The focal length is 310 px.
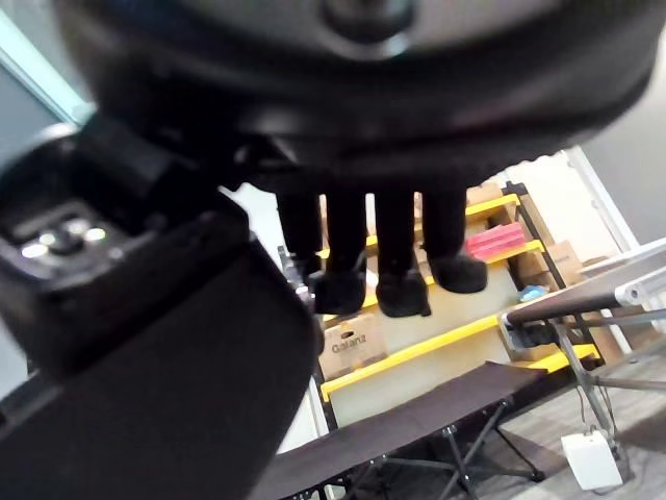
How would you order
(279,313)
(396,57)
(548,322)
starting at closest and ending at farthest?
(396,57) → (279,313) → (548,322)

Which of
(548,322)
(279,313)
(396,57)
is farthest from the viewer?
(548,322)

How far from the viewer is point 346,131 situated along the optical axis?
2.06 inches

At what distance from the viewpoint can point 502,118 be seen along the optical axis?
51 millimetres

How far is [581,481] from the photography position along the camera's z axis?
119.9cm

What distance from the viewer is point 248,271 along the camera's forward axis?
6.5cm

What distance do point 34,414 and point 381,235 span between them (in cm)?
10.1

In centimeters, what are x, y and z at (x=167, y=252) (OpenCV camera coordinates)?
(-3.0, -0.1, 5.3)

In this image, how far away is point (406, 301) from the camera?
0.121 meters

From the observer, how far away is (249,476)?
0.240 ft

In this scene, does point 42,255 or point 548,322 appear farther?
point 548,322

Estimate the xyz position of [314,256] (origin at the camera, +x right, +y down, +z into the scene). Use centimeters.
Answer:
(-1.0, 0.0, 12.1)

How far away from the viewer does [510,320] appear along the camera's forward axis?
1.446 m

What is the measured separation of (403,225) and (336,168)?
6.1cm

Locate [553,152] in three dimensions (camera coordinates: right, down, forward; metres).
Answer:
(0.040, -0.020, 0.060)

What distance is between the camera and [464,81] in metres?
0.047

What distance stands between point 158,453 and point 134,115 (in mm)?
62

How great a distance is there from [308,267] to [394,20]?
85 mm

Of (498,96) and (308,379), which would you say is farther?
(308,379)

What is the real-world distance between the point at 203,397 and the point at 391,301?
7.7 cm

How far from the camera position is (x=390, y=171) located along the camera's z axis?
0.062 meters

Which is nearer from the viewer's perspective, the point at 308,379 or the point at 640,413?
the point at 308,379

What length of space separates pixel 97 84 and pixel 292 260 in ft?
0.252
